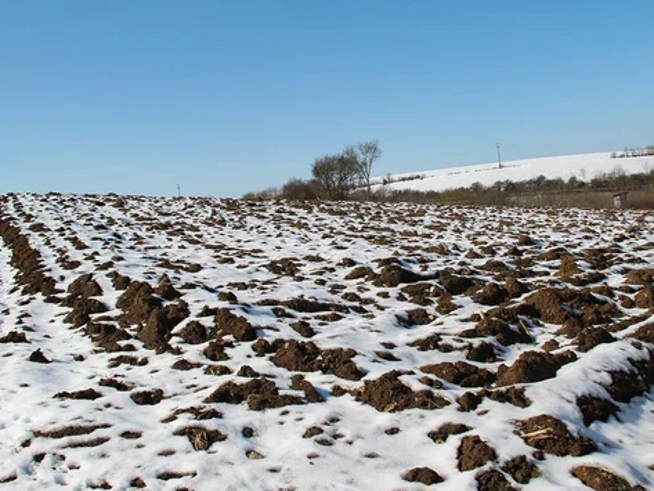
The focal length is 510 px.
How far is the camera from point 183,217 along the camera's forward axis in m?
20.7

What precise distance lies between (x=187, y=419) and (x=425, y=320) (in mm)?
3631

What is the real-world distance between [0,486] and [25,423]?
95 cm

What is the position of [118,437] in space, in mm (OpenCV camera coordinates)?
(-1744, 1610, 4309)

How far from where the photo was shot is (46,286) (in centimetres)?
956

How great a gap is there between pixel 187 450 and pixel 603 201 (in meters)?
36.8

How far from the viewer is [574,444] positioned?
378 cm

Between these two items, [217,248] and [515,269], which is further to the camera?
[217,248]

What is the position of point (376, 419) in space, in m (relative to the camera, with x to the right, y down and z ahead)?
(0.43, 1.52, 4.40)

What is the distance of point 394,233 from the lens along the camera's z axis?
1641 centimetres

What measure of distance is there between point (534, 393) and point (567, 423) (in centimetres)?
50

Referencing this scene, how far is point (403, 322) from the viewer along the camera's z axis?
6.97m

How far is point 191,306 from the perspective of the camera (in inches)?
297

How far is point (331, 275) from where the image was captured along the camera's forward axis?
973 cm

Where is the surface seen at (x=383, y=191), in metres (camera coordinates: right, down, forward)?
(5.56, -5.25, 49.84)

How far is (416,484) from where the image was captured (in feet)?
11.7

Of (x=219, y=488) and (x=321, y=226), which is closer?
(x=219, y=488)

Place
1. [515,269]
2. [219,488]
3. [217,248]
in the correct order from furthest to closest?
[217,248]
[515,269]
[219,488]

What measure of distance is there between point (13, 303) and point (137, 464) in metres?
6.78

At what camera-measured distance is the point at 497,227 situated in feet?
57.9

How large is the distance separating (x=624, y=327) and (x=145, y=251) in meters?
10.8

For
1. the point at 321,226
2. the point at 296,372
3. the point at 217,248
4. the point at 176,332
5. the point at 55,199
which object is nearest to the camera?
the point at 296,372
